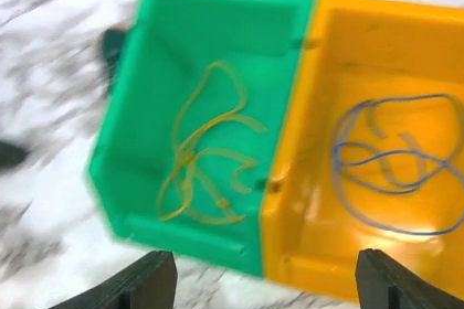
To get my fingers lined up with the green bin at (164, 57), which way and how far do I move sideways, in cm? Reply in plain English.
Lining my fingers up with the green bin takes a sideways move of 8.0 cm left.
